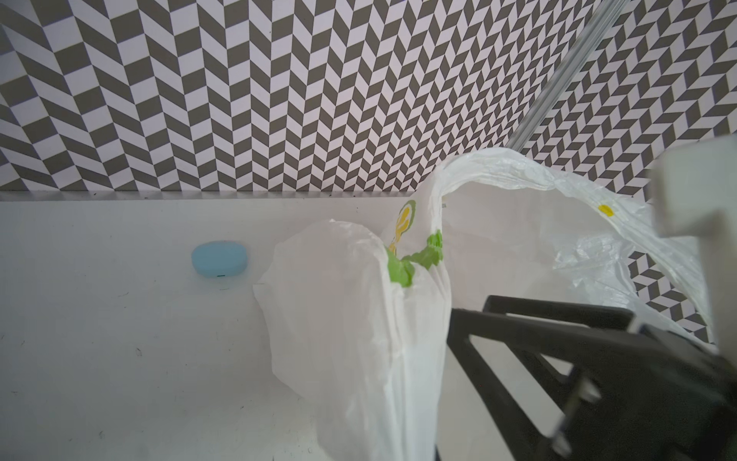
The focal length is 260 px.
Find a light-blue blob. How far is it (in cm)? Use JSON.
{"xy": [218, 258], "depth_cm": 33.5}
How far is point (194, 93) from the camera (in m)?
0.333
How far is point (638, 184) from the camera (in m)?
0.519
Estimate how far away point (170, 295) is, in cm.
30.3
